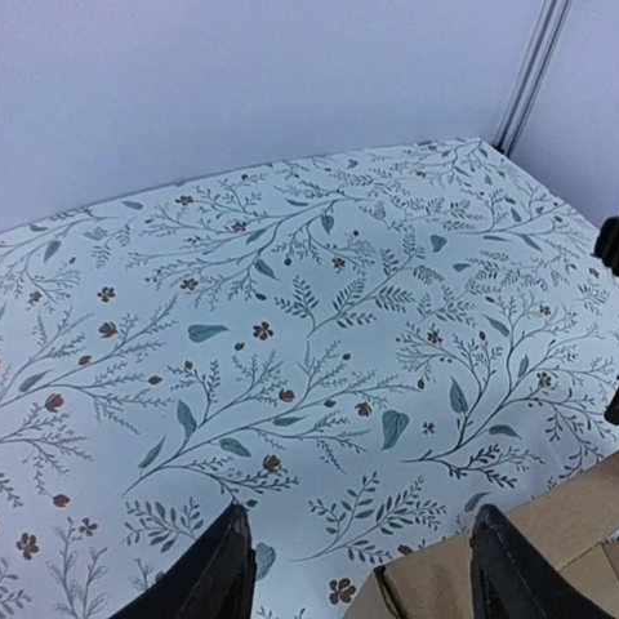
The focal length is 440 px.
Must the end effector translate rightward to align with the box at pixel (606, 495)? Yes
What's the approach distance from the fingertips to the box at pixel (606, 495)? I need it in centimeters. 3.8 cm from the fingertips.
